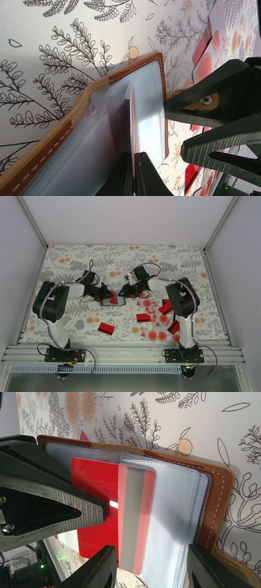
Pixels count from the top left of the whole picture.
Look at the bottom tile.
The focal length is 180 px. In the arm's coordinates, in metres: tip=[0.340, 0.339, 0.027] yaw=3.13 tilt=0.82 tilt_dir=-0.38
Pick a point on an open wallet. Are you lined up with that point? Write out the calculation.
Open wallet: at (218, 494)
Spot straight below the gripper: (171, 545)
Gap right in the image ≈ 0.027 m
Gap up in the image ≈ 0.033 m
Image right, in the arm's axes = (cos(yaw), sin(yaw)) = (cos(3.13), sin(3.13)) = (-1.000, 0.012)
Image up, in the arm's axes = (-sin(yaw), cos(yaw)) = (-0.012, -1.000)
Move = gap right · image right + gap up · image up = 0.027 · (-1.000, 0.012) + 0.033 · (-0.012, -1.000) = (-0.027, -0.033) m
Target = tip + move = (0.340, 0.339) + (-0.027, -0.033) = (0.313, 0.306) m
Distance to move = √((-0.027)² + (-0.033)²) = 0.043 m
Lined up (within 0.02 m)? 0.043 ≥ 0.02, so no
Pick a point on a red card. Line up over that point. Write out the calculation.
Red card: at (94, 494)
Spot straight below the gripper: (171, 545)
Gap right in the image ≈ -0.047 m
Gap up in the image ≈ 0.028 m
Image right, in the arm's axes = (cos(yaw), sin(yaw)) = (cos(3.13), sin(3.13)) = (-1.000, 0.012)
Image up, in the arm's axes = (-sin(yaw), cos(yaw)) = (-0.012, -1.000)
Move = gap right · image right + gap up · image up = -0.047 · (-1.000, 0.012) + 0.028 · (-0.012, -1.000) = (0.047, -0.029) m
Target = tip + move = (0.340, 0.339) + (0.047, -0.029) = (0.387, 0.310) m
Distance to move = √(0.047² + (-0.029)²) = 0.055 m
Lined up to begin with (within 0.02 m)? 0.055 ≥ 0.02, so no
